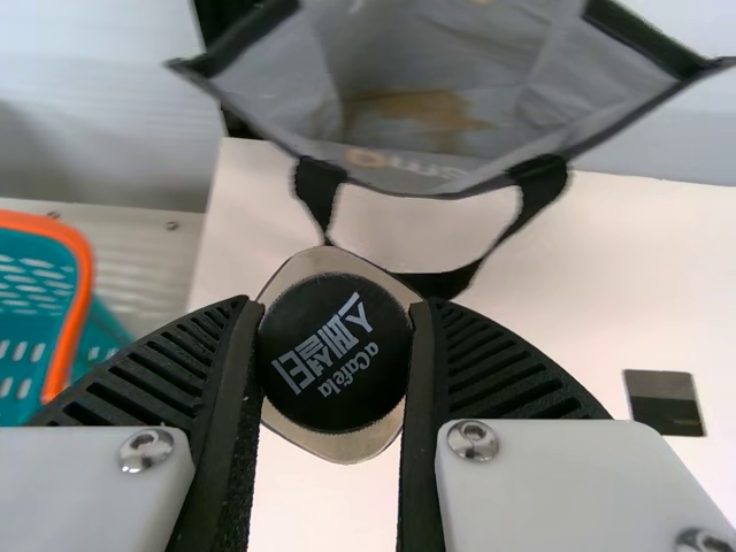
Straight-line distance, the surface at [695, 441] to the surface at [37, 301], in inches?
23.5 inches

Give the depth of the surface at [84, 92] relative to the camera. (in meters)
0.600 meters

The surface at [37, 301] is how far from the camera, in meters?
0.430 meters

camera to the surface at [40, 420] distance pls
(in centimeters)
7.6 centimeters

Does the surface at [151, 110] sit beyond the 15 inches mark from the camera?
Yes

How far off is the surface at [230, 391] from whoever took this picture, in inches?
3.4 inches

